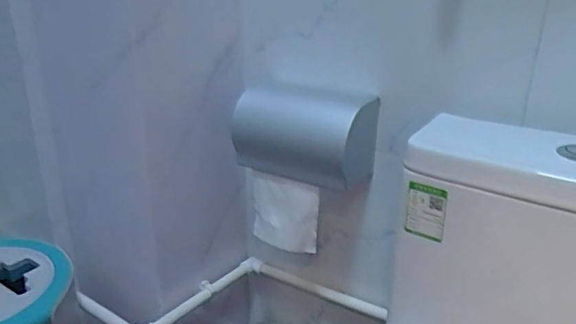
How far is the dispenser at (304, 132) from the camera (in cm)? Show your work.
Edge pixels: (230, 127), (375, 146)
True size ≈ 23.6 cm
Size in pixels = √((375 - 230)² + (146 - 127)²) = 146 px
Focal length ≈ 470 px
Distance = focal length · true size / size in pixels = 470 · 23.6 / 146 = 76.0 cm
